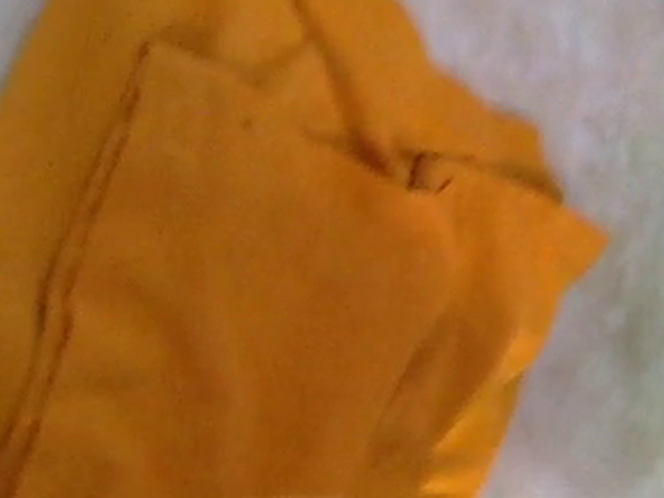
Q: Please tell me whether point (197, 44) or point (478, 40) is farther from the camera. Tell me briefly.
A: point (478, 40)
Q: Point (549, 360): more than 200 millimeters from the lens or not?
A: Yes.
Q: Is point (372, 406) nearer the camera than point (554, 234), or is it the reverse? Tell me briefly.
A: Should be point (372, 406).
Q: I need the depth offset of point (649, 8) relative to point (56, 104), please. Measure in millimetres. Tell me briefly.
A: Just about 190 millimeters.
